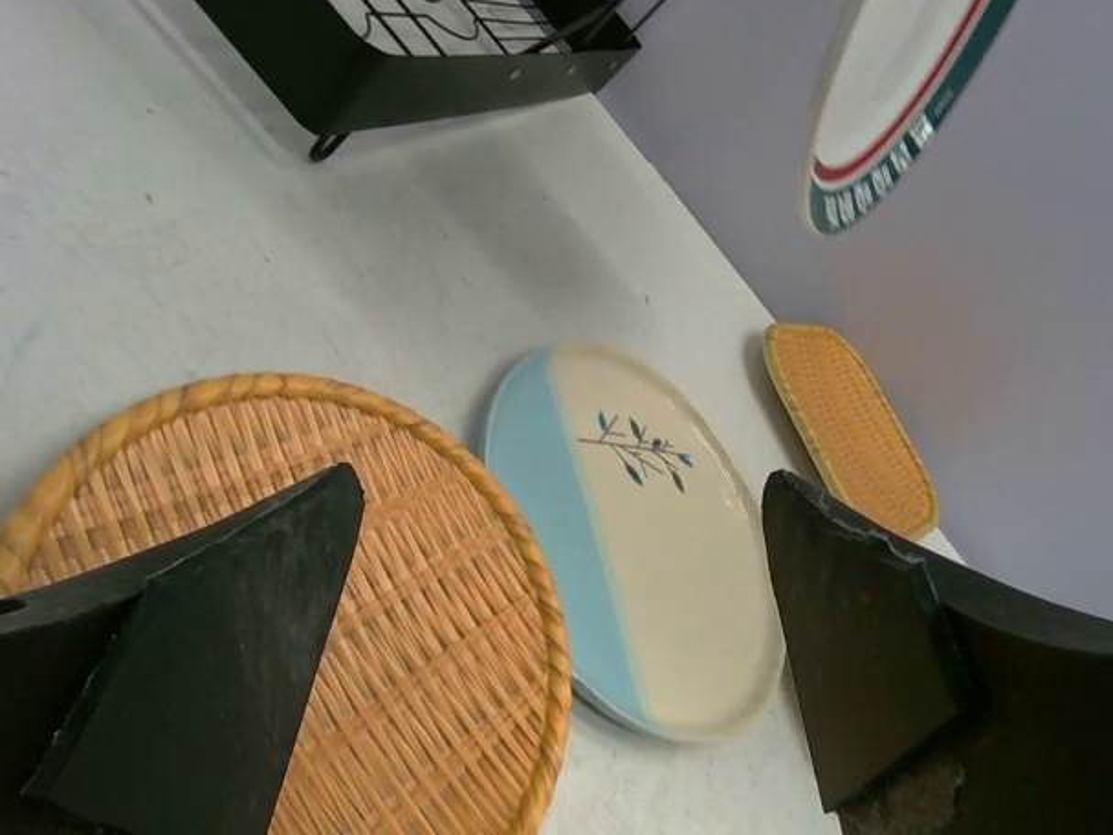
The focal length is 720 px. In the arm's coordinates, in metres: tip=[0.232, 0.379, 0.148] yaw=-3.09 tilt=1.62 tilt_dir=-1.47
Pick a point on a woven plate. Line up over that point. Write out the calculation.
Woven plate: pixel (437, 716)
Going straight down, the gripper lands at: (304, 670)
Offset right in the image ≈ 0.043 m
Offset up in the image ≈ -0.006 m
Image right, in the arm's axes = (cos(yaw), sin(yaw)) = (cos(-3.09), sin(-3.09)) = (-0.999, -0.052)
Image up, in the arm's axes = (-sin(yaw), cos(yaw)) = (0.052, -0.999)
Move = offset right × image right + offset up × image up = 0.043 × (-0.999, -0.052) + (-0.006) × (0.052, -0.999) = (-0.043, 0.004) m
New position = tip + move = (0.232, 0.379) + (-0.043, 0.004) = (0.189, 0.383) m
Length of the move = √((-0.043)² + 0.004²) = 0.043 m
Lined up before the move (within 0.02 m)? 0.043 ≥ 0.02, so no
